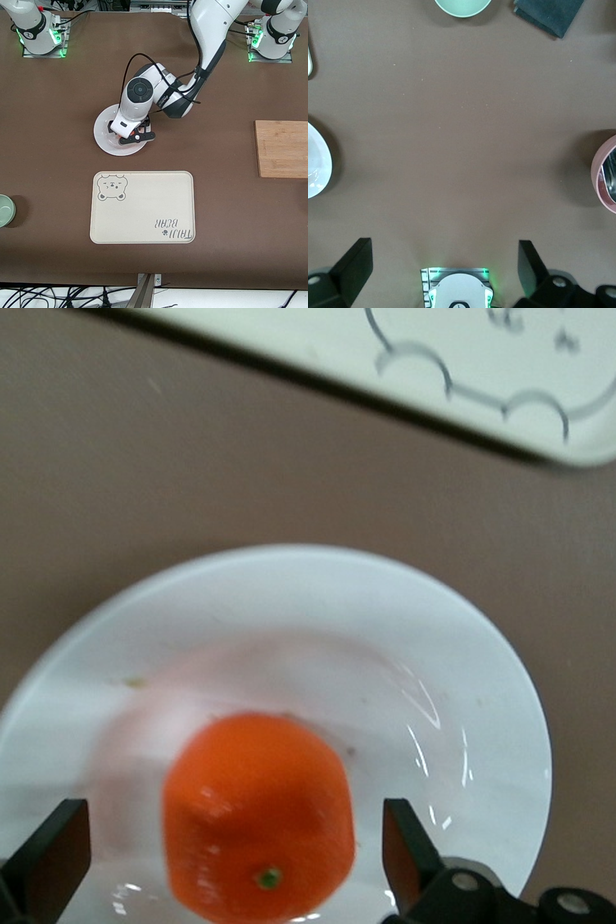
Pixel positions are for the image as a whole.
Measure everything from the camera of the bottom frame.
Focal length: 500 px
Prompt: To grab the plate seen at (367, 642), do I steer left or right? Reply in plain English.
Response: Relative to my fingers, the plate seen at (367, 642) is on my right.

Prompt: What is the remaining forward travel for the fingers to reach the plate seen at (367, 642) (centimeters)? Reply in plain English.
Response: The approach depth from the fingertips to the plate seen at (367, 642) is about 3.2 centimeters.

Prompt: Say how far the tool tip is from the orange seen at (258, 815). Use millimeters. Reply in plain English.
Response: The distance separating the orange seen at (258, 815) from the fingertips is 9 millimeters.

